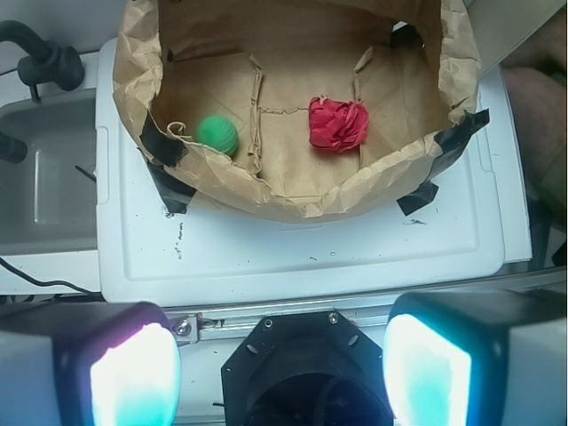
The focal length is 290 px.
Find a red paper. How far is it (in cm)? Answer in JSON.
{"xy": [337, 124], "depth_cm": 26.5}
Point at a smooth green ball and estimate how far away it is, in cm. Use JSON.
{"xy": [217, 133], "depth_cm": 28.2}
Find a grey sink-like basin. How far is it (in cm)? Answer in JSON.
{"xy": [44, 177], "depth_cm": 31.3}
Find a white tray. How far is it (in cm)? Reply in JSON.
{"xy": [293, 257], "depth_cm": 28.7}
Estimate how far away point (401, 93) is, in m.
0.300
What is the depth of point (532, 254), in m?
0.289
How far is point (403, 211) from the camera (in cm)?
29.0
